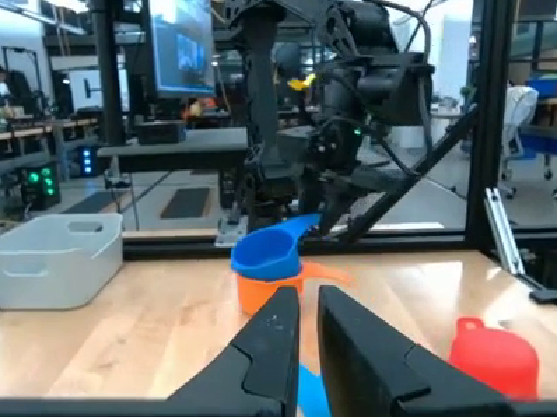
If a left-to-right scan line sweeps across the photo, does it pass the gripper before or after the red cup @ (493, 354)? before
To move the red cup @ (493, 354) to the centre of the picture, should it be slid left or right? left
